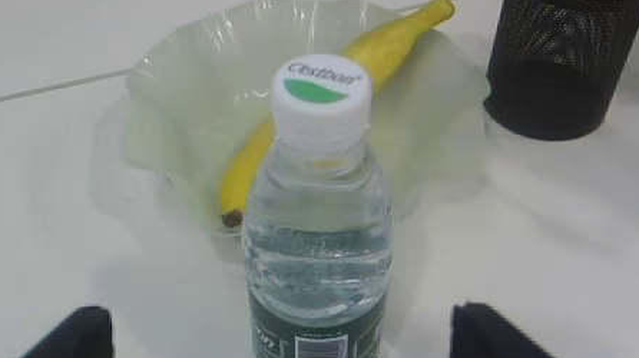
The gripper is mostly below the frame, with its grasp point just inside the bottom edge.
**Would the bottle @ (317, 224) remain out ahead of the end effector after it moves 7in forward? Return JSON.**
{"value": false}

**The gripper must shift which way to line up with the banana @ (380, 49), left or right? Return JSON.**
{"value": "right"}

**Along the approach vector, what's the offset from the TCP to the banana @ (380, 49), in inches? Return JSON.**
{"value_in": 13.3}

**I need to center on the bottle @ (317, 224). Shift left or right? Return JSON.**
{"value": "right"}

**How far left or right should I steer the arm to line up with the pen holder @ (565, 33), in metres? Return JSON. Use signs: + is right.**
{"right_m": 0.166}

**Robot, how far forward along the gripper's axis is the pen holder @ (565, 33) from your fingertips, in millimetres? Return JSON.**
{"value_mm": 307}

